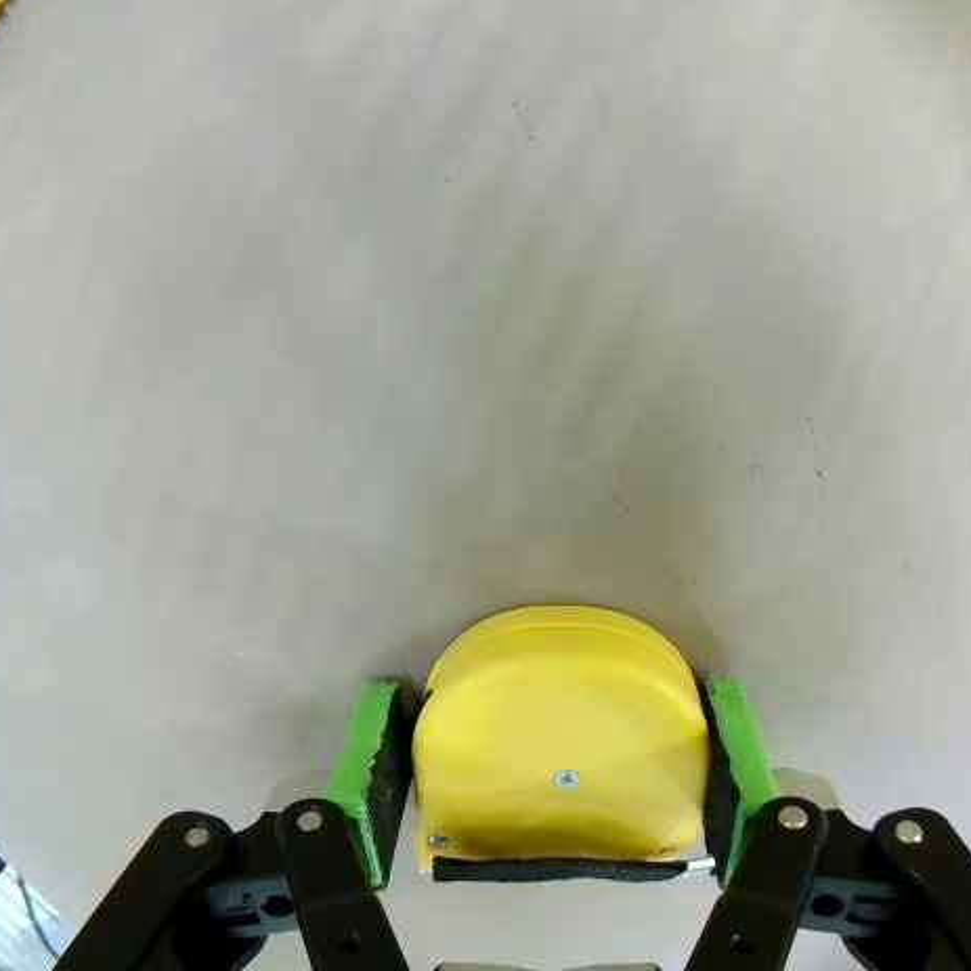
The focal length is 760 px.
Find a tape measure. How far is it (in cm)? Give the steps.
Pixel: (563, 741)
Opposite edges: (414, 741), (705, 727)
Span in pixels = sqrt((705 - 414)^2 + (741 - 727)^2) = 291 px
Physical span: about 4.9 cm
Depth = focal length * physical span / span in pixels = 760 * 4.9 / 291 = 12.8 cm
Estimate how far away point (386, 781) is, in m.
0.12
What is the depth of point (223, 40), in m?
0.11
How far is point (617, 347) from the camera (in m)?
0.13
